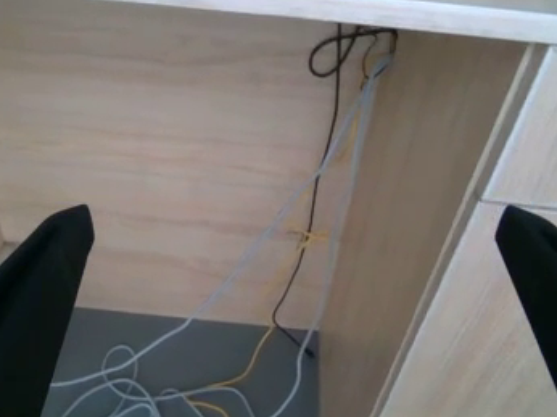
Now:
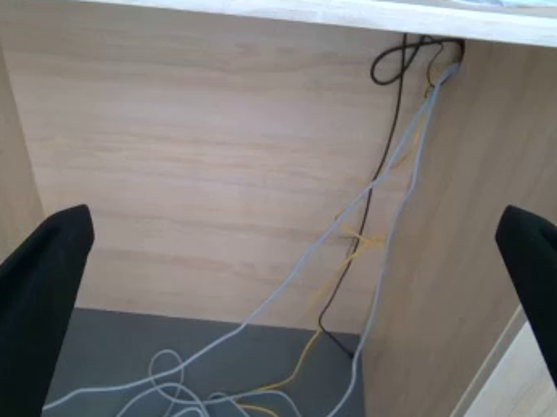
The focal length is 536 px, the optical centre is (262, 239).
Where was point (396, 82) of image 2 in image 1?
[334, 74]
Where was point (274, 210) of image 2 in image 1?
[222, 204]
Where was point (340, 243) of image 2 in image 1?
[289, 238]
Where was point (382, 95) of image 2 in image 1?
[320, 87]
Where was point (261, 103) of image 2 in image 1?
[201, 96]
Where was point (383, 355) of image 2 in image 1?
[332, 351]
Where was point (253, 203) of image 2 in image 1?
[201, 197]
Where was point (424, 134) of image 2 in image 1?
[365, 127]
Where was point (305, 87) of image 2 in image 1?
[243, 79]
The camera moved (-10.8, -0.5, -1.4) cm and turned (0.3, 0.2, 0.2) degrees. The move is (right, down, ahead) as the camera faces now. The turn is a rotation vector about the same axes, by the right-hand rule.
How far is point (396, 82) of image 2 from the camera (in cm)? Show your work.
In image 1: (334, 74)
Lens distortion: small
Corrected for the turn = (334, 74) rotated by (-0.3, -0.2, -0.2) degrees = (331, 77)
Parallax in x = 331 - 396 = -65 px
Pixels from centre = 331 - 262 = 69 px
Depth = (focal length × move right - pixels from centre × move ahead) / parallax = (536 × (-10.8) - 69 × (-1.4)) / (-65) = (-5788.8 - (-96.6)) / (-65) = -5692.2 / (-65) = 87.6 cm
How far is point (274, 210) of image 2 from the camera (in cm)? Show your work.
In image 1: (222, 204)
Lens distortion: small
Corrected for the turn = (222, 204) rotated by (-0.3, -0.2, -0.2) degrees = (220, 207)
Parallax in x = 220 - 274 = -54 px
Pixels from centre = 220 - 262 = -42 px
Depth = (focal length × move right - pixels from centre × move ahead) / parallax = (536 × (-10.8) - (-42) × (-1.4)) / (-54) = (-5788.8 - 58.8) / (-54) = -5847.6 / (-54) = 108.3 cm
